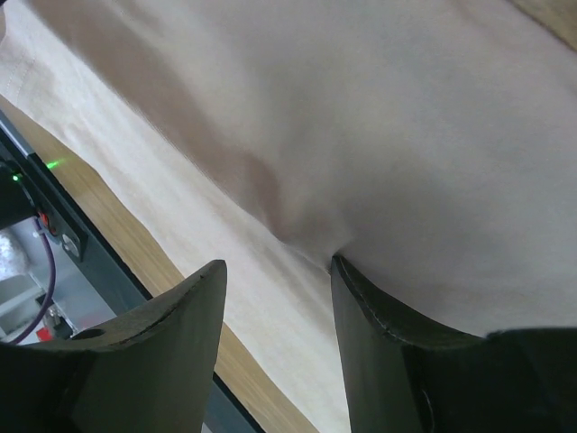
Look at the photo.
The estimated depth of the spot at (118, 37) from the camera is 0.165 m.
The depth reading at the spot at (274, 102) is 0.128 m.
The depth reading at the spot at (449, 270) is 0.118 m.
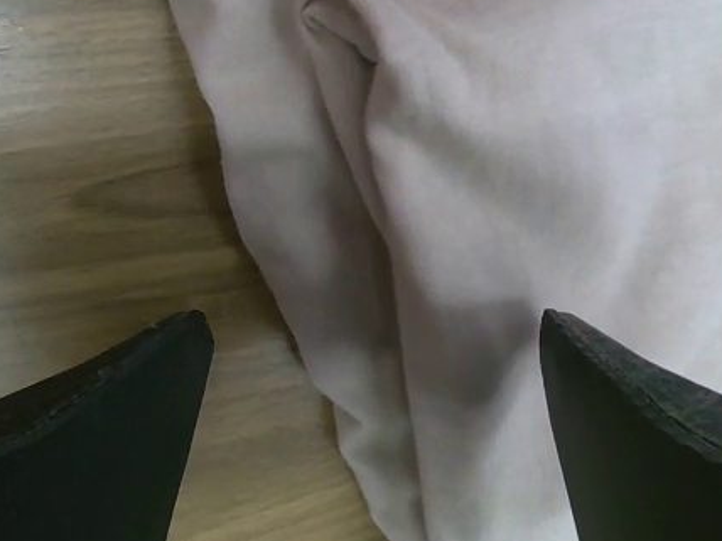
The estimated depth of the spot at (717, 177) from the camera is 0.157 m.
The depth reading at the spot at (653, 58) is 0.139 m.
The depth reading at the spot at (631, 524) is 0.094 m.
